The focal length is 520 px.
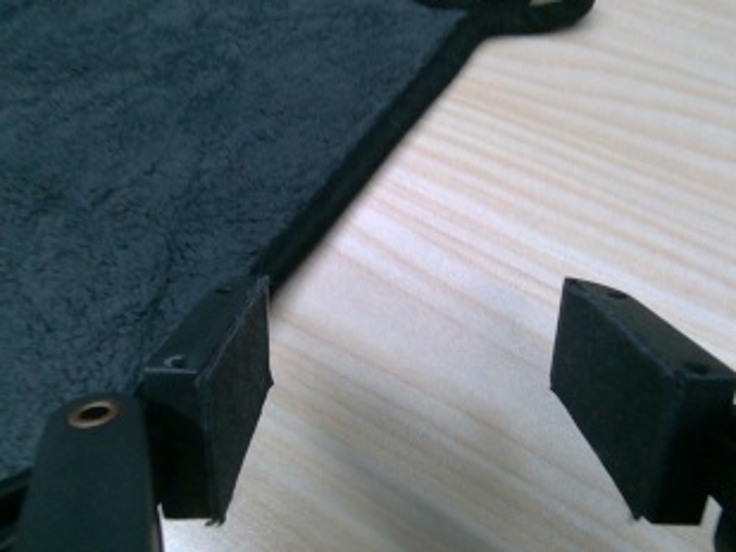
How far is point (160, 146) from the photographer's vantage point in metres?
0.160

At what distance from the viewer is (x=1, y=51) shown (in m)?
0.183

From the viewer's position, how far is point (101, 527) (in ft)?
0.153

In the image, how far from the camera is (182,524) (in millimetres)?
107

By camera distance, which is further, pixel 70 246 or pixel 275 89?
pixel 275 89

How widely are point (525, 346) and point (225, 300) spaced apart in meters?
0.081

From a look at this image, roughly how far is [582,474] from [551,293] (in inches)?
1.81

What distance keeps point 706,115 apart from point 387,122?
105 mm

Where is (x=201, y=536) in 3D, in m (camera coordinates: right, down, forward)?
(-0.036, 0.057, 0.112)

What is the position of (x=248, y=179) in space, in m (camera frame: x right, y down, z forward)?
(-0.036, -0.029, 0.154)

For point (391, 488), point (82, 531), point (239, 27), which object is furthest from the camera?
point (239, 27)

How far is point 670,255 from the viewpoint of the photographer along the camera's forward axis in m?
0.145

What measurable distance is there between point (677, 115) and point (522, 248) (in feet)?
0.254

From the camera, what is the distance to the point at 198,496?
6.5 cm

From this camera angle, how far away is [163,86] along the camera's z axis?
17.3cm

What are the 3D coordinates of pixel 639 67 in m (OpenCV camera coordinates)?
(0.095, -0.073, 0.181)

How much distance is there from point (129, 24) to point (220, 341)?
6.67 inches

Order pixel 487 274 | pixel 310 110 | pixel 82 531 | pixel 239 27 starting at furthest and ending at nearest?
pixel 239 27 > pixel 310 110 > pixel 487 274 > pixel 82 531

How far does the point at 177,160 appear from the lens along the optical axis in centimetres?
15.8

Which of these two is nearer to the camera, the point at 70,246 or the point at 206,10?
the point at 70,246

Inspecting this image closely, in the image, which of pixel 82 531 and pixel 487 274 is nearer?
pixel 82 531

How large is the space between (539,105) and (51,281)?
0.519ft

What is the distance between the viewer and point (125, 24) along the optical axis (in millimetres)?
188
